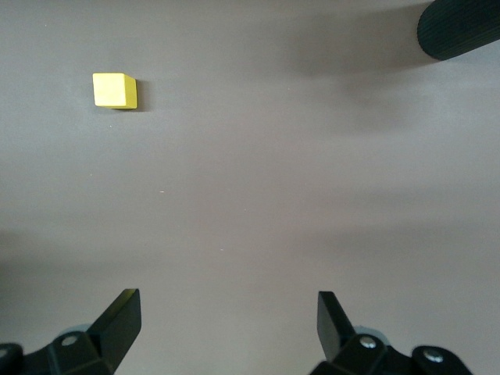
Input: Would the hand remain short of the yellow block following a 20 cm forward move along its axis?
a. No
b. Yes
Output: b
Input: You're looking through the wrist camera. How would you move to aim straight at the yellow block?
a. 19.8 cm left and 17.7 cm down
b. 19.8 cm right and 17.7 cm down
c. 19.8 cm left and 17.7 cm up
d. 19.8 cm right and 17.7 cm up
Output: c
